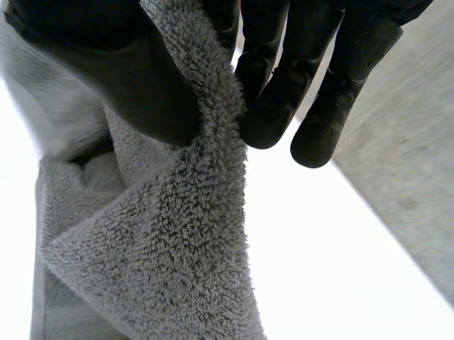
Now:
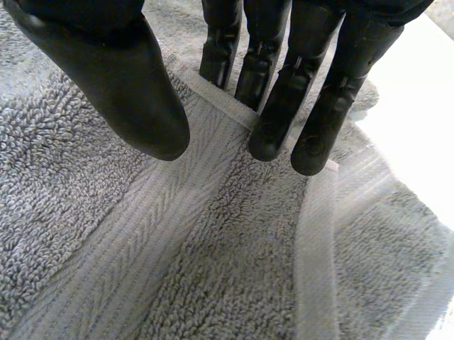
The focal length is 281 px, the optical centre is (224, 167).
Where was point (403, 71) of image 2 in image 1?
[280, 177]
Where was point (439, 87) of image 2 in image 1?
[304, 188]
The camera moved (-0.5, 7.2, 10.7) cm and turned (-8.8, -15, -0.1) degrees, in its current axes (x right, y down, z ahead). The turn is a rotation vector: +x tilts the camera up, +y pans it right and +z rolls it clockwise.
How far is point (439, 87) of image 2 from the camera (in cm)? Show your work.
In image 1: (304, 188)
Lens distortion: small
With the camera's turn undone = (304, 188) rotated by (8.8, 15, 0.1) degrees = (392, 145)
Parallax in y = 145 − 87 = 58 px
Pixels from centre = 145 − 167 = -22 px
Depth = (focal length × move down − pixels from centre × move ahead) / parallax = (281 × 7.2 − (-22) × 10.7) / 58 = (2023.2 − (-235.4)) / 58 = 2258.6 / 58 = 38.9 cm
